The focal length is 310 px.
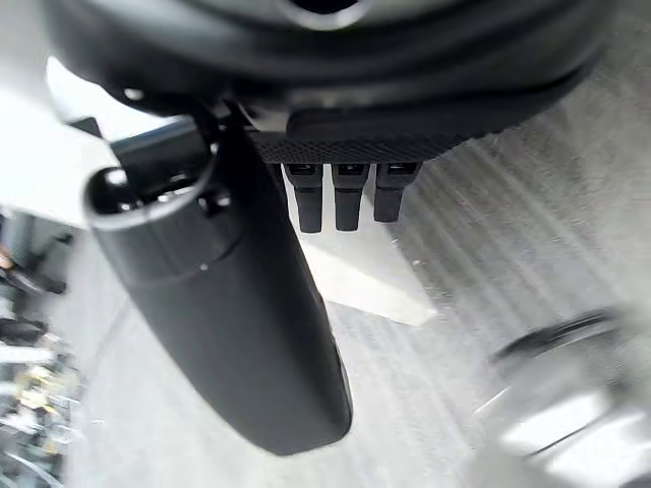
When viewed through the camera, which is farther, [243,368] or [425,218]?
[425,218]

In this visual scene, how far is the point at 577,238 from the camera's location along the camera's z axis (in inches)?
20.62

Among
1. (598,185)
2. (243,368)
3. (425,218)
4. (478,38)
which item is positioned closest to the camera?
(478,38)

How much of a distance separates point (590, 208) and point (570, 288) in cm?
14.2

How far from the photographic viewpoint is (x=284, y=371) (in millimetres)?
70

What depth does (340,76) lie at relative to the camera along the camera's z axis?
4.5cm

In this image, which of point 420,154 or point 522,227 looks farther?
point 522,227

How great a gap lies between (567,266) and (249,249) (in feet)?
2.054

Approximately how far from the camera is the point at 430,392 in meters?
0.588

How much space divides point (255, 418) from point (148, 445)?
1246mm

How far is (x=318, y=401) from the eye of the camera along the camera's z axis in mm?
79

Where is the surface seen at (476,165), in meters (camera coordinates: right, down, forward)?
(0.305, -0.173, 0.644)

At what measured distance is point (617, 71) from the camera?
543 mm

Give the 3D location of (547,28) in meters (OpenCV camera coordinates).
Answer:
(0.030, -0.030, 0.042)

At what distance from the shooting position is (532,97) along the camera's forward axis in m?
0.051

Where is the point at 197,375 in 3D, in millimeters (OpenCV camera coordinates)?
(-28, 27, 65)

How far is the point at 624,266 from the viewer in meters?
0.483

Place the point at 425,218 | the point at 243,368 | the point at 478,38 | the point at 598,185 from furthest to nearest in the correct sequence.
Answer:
1. the point at 425,218
2. the point at 598,185
3. the point at 243,368
4. the point at 478,38

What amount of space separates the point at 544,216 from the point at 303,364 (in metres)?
0.632

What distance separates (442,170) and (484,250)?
20.3 centimetres

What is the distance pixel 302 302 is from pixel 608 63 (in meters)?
0.794

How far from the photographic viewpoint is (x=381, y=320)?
0.677 meters

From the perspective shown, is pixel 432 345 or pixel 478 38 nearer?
pixel 478 38
